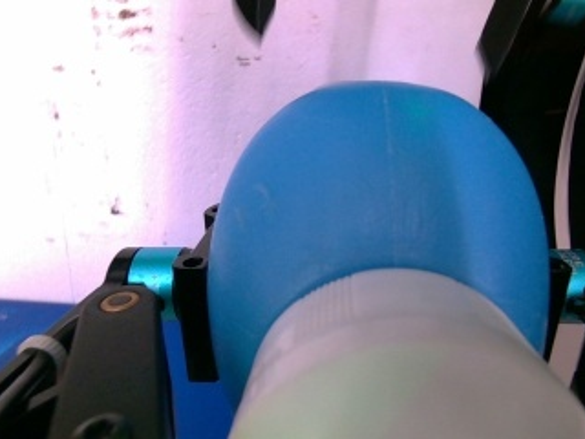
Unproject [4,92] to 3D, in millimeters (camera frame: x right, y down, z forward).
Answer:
(-198, -88, 285)

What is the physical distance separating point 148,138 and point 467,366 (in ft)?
0.909

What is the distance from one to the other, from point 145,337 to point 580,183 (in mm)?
408

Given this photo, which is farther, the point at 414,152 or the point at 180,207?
the point at 180,207

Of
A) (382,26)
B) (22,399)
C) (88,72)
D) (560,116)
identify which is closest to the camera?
(22,399)

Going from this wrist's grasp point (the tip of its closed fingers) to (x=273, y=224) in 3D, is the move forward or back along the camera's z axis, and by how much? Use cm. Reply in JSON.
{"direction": "back", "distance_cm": 2.9}

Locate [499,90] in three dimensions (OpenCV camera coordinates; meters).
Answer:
(0.192, -0.119, 0.353)

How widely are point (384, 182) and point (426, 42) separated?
22.1cm

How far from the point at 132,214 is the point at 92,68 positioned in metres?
0.104

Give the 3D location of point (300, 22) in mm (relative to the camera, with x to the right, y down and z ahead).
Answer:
(6, -129, 260)

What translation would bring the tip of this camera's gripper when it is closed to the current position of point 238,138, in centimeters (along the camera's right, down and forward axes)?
(-5.5, -6.5, 17.1)

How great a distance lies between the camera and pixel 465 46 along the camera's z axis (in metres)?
0.257

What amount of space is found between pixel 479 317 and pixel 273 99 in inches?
9.39

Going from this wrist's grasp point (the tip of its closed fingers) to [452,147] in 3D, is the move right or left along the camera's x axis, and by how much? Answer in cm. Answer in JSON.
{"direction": "right", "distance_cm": 1.7}

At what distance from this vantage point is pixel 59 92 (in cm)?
28.3

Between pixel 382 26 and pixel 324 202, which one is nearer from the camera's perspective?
pixel 324 202

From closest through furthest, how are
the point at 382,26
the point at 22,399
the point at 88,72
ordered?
the point at 22,399 < the point at 382,26 < the point at 88,72

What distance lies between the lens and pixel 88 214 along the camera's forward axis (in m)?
0.305

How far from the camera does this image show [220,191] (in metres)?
0.294

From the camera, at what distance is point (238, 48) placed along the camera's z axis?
267mm

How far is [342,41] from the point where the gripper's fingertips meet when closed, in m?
0.196

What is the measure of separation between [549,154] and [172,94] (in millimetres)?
340

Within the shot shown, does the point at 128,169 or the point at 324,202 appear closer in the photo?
the point at 324,202

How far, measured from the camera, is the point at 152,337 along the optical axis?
0.075 metres

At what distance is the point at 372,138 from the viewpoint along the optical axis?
0.274 ft

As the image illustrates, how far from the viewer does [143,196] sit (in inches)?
11.78

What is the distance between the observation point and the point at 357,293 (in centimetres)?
6.8
